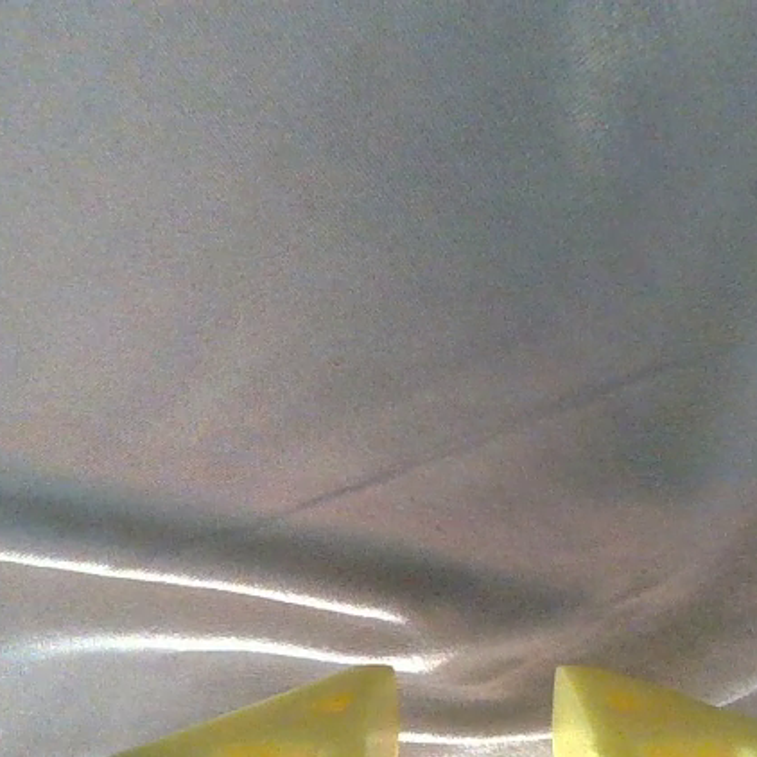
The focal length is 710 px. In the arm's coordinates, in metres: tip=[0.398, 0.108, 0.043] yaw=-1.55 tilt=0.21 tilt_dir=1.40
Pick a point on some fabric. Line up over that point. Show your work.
Fabric: pixel (479, 345)
Spot straight below the gripper: (510, 567)
Offset right in the picture ≈ -0.004 m
Offset up in the picture ≈ 0.039 m
Picture right, in the arm's axes = (cos(yaw), sin(yaw)) = (cos(-1.55), sin(-1.55)) = (0.021, -1.000)
Picture up, in the arm's axes = (-sin(yaw), cos(yaw)) = (1.000, 0.021)
Move = offset right * picture right + offset up * picture up = -0.004 * (0.021, -1.000) + 0.039 * (1.000, 0.021) = (0.039, 0.005) m
Target = tip + move = (0.398, 0.108) + (0.039, 0.005) = (0.437, 0.113) m
Length of the move = sqrt(0.039^2 + 0.005^2) = 0.039 m
Lined up already (within 0.02 m)? 0.039 >= 0.02, so no
